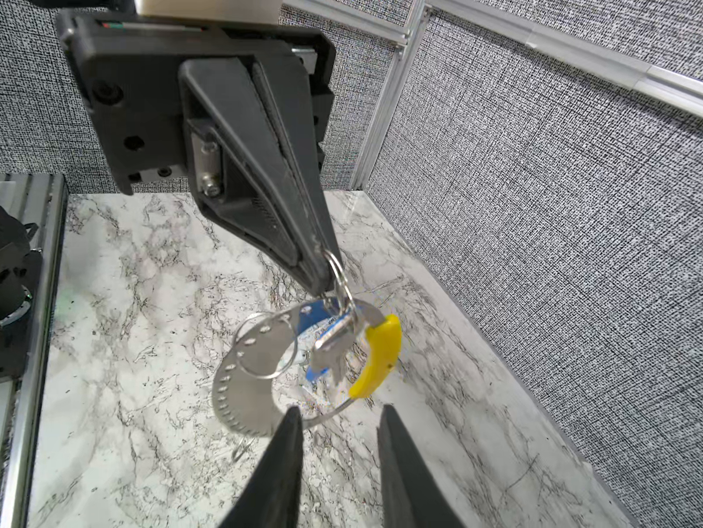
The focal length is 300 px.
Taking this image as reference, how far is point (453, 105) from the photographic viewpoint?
68.2 cm

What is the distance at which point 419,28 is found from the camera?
71.4 cm

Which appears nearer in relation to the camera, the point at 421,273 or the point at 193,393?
the point at 193,393

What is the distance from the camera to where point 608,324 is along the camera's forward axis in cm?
51.2

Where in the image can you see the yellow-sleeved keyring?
(380, 358)

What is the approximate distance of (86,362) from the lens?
0.38 metres

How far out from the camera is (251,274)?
22.09 inches

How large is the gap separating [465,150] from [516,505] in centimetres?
61.4

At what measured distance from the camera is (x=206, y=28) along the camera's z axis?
0.344 ft

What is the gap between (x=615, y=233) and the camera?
0.49 meters

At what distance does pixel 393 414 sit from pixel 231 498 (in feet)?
1.17

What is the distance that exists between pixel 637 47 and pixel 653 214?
0.23 m

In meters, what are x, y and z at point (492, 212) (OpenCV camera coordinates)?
(0.305, -0.105, 0.647)

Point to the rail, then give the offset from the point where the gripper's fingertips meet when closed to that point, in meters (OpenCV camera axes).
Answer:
(595, 57), offset (0.368, -0.335, 0.344)

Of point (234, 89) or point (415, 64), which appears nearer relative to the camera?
point (234, 89)

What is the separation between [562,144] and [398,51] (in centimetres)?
46.1

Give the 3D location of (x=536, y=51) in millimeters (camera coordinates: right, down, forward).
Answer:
(322, -346, 510)

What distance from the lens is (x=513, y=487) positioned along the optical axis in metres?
0.46
